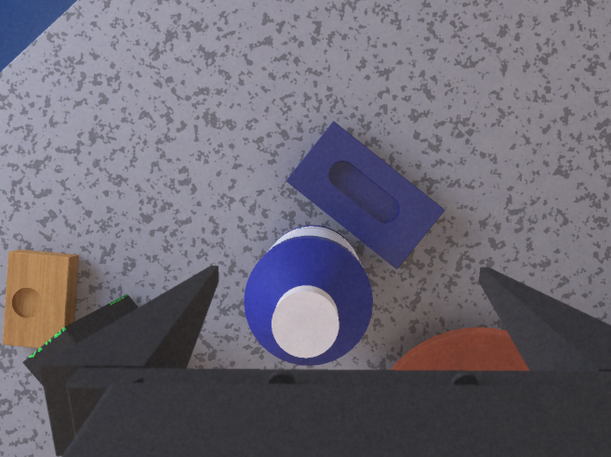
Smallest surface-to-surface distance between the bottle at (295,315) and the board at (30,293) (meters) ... 0.139
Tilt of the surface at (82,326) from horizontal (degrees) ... 90
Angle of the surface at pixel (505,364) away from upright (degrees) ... 89
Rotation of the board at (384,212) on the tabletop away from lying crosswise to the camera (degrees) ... 38
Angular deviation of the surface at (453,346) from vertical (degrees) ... 57
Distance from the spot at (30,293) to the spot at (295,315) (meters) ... 0.240
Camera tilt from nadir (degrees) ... 5
